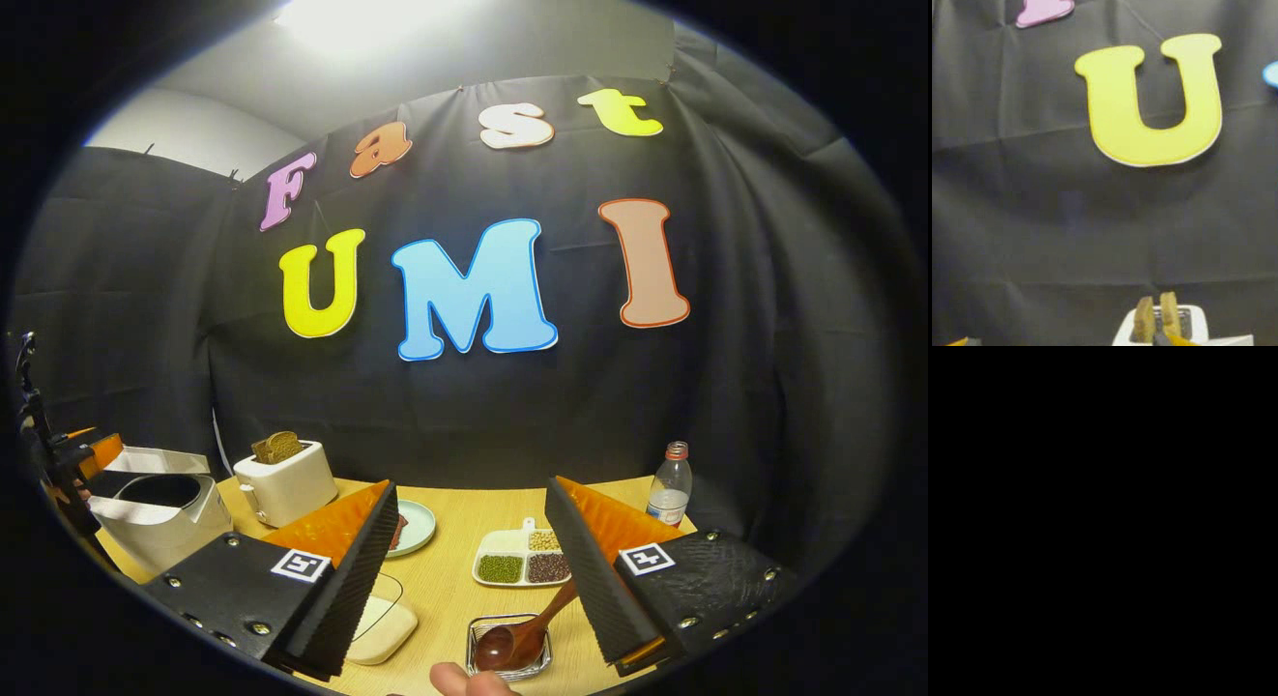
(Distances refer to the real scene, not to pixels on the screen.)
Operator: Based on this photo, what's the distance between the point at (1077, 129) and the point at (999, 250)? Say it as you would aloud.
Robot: thirty-nine centimetres
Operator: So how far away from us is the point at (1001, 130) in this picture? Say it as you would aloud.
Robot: ninety centimetres
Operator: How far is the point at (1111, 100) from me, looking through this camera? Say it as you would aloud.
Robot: eighty-three centimetres
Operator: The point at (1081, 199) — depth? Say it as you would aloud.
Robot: eighty-two centimetres
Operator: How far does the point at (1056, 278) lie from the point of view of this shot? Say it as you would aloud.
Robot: eighty-one centimetres
